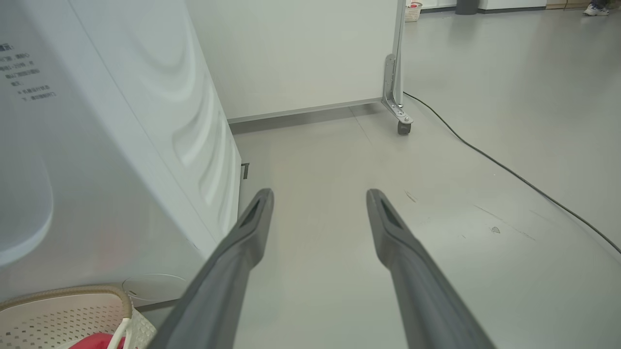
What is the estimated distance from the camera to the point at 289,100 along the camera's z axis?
838mm

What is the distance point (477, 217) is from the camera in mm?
547

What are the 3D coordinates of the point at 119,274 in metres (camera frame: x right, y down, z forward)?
(-0.291, 0.125, 0.354)

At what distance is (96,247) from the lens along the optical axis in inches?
12.15

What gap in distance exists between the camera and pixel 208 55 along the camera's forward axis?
0.711 meters

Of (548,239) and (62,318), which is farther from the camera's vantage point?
(548,239)

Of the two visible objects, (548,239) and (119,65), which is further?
(548,239)

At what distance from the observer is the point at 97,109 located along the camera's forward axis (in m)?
0.209

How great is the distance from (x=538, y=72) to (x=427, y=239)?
1.290 m

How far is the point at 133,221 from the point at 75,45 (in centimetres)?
19.3

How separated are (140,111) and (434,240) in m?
0.569

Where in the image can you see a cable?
(515,174)

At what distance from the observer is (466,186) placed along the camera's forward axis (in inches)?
24.43

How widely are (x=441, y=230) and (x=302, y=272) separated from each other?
12.94 inches

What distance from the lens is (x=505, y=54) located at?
4.540 feet

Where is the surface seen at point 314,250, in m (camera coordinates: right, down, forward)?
(0.011, 0.129, 0.531)

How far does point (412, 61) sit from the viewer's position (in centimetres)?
143.9

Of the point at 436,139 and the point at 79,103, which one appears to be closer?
the point at 79,103
